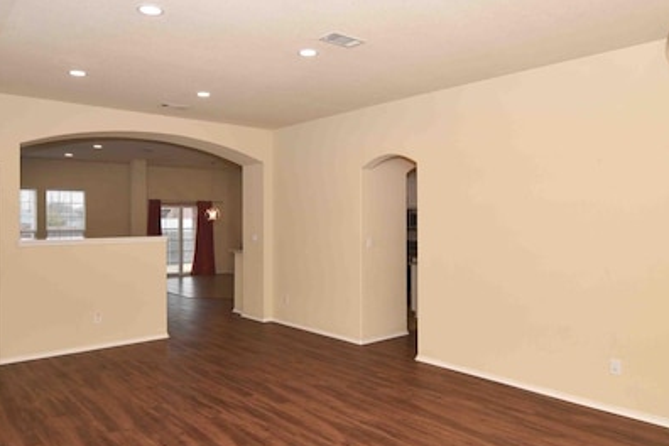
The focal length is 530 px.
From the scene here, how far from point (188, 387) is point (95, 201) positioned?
8478 mm

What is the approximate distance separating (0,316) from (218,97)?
3.16 m

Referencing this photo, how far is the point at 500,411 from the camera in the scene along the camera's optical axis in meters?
4.24

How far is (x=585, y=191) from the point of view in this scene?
4350mm

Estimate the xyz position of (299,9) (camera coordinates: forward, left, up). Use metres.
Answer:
(3.10, 0.21, 1.27)

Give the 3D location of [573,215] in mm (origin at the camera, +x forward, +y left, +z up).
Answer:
(4431, -1935, 68)

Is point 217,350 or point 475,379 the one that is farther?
point 217,350

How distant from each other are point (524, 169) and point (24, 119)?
4.99 m

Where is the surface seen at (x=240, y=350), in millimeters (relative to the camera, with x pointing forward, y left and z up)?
(5981, 1067, -1434)

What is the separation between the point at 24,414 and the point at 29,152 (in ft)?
26.5

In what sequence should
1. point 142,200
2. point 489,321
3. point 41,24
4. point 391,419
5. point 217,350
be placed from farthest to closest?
point 142,200 > point 217,350 > point 489,321 > point 391,419 > point 41,24

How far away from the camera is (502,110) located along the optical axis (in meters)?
4.85

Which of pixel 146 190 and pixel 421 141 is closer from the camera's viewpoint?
pixel 421 141

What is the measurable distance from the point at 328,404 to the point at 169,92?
327 centimetres

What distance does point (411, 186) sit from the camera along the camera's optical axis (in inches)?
409

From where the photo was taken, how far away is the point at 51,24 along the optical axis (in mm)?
3212

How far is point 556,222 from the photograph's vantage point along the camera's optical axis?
14.9ft

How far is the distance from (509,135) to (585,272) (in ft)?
4.38

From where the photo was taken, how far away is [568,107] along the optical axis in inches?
174

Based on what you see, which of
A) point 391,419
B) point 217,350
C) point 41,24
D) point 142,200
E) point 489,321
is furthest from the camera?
point 142,200

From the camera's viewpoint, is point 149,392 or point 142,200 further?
point 142,200

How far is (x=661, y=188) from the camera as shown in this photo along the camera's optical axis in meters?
3.95

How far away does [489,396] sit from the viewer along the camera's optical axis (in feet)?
15.0
